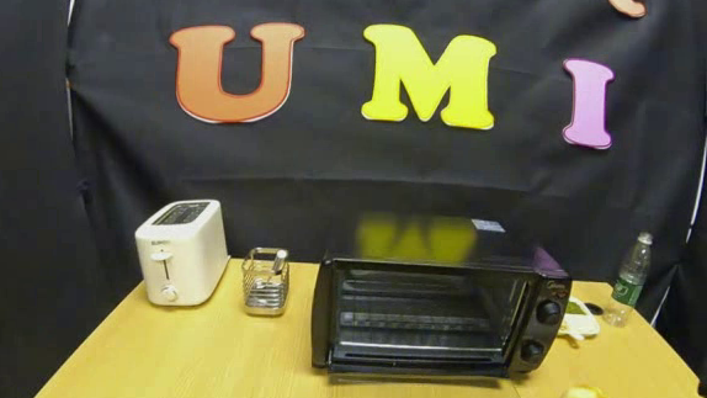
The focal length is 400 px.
(1) Not the pixel distance, the real one: how far is the electric oven @ [437, 316] from the spot at pixel [412, 0]? Answer in m. Digits only.
Solution: 0.809
(2) Not the pixel distance, the real one: how far is the spot at pixel [174, 162] from the spot at pixel [388, 186]? Answer in m. Digits only.
Solution: 0.493
(3) Not the pixel distance, the real one: how far is the spot at pixel [173, 56] from the white toaster @ [181, 253]? Answer in m. Digits only.
Solution: 0.545
(4) Not the pixel distance, the real one: how far is the spot at pixel [201, 57] from the spot at pixel [40, 382]? Answer in m. Digits only.
Solution: 0.929
(5) Camera distance of the white toaster @ [181, 253]? Answer in m. Digits only.
Solution: 0.577
(6) Which one is closer up, the spot at pixel [388, 186] or the electric oven @ [437, 316]?
Solution: electric oven @ [437, 316]
(7) what is distance of the spot at pixel [460, 97] to the camera
Answer in m. Digits only.
Solution: 0.893
(8) distance camera the spot at pixel [201, 57]
Answer in m. Digits only.
Solution: 0.808
